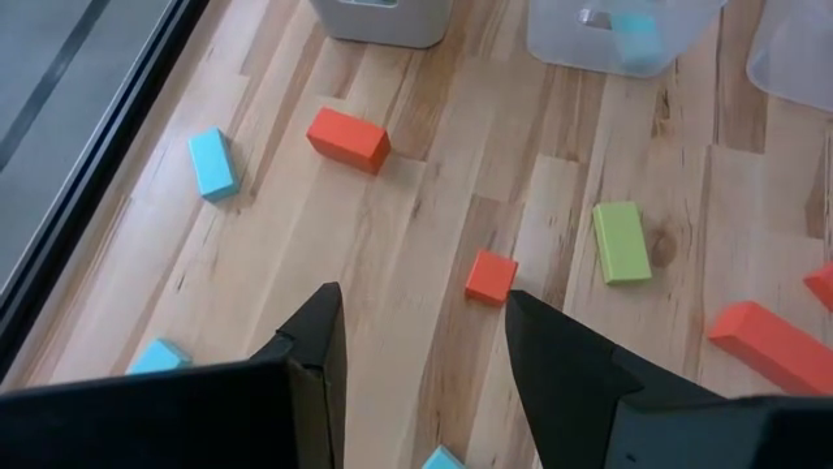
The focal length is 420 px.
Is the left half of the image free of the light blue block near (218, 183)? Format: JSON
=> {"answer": "no"}
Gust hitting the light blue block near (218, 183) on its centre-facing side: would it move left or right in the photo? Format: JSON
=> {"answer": "left"}
